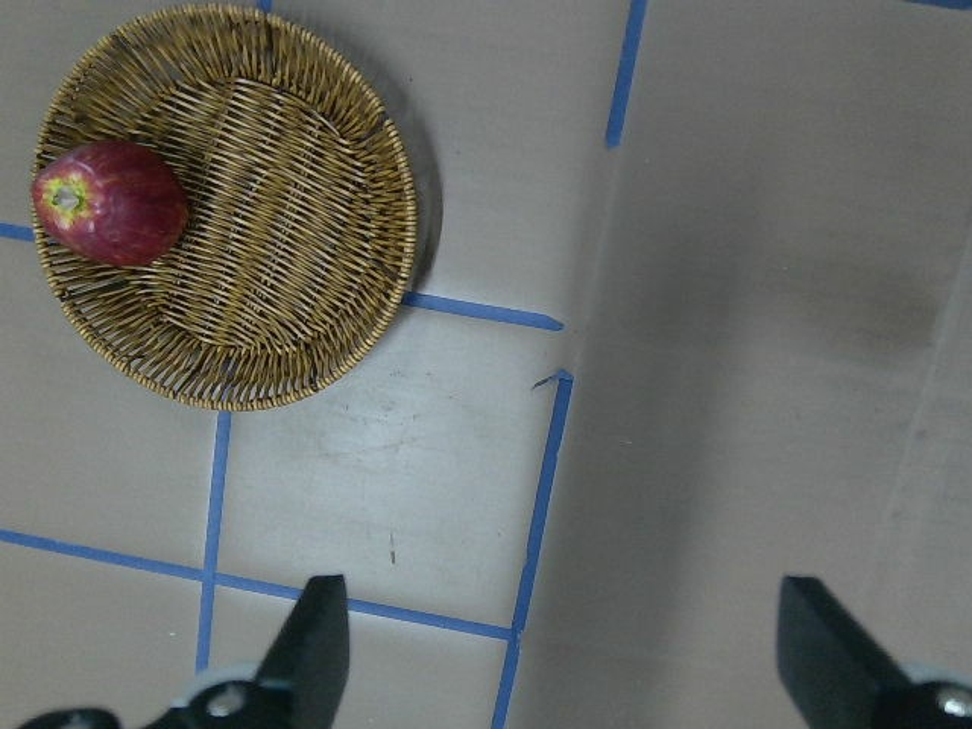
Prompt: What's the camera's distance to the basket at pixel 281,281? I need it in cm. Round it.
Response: 49 cm from the camera.

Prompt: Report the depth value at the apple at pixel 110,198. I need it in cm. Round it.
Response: That's 41 cm.

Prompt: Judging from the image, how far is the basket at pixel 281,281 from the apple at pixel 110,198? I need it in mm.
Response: About 116 mm apart.

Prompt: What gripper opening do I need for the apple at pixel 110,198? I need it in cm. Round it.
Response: About 8 cm across.

